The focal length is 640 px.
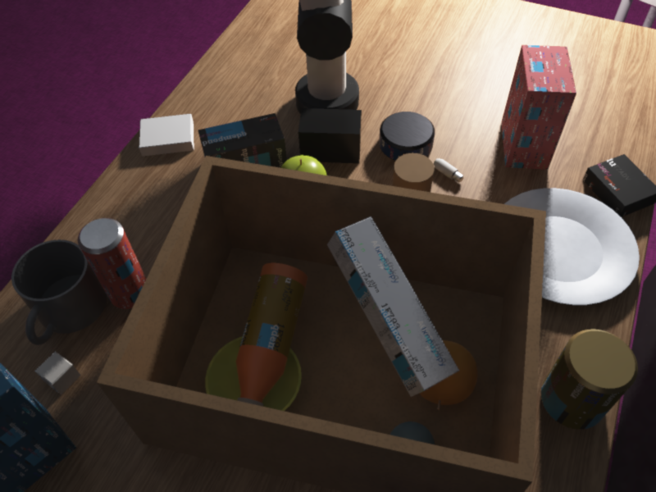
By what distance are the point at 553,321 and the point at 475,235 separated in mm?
172

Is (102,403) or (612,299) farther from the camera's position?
(612,299)

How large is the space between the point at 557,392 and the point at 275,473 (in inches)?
12.71

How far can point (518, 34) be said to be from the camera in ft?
3.828

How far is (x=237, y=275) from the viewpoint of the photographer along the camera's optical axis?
0.865 metres

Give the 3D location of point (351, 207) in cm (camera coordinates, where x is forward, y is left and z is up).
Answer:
(76.1, -2.8, 4.6)

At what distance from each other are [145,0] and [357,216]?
2.126 m

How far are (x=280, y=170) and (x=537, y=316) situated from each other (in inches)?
13.00

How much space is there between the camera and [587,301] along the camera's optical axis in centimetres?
81.3

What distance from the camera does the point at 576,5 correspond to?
243.9 cm

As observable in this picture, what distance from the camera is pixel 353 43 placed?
3.817 ft

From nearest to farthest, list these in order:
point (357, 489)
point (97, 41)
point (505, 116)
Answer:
point (357, 489) < point (505, 116) < point (97, 41)

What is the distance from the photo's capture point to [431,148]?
98.8 cm

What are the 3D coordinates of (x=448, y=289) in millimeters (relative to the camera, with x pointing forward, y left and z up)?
(844, -159, -58)

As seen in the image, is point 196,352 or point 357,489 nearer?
point 357,489

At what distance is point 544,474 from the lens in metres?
0.704

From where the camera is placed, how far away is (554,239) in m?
0.888
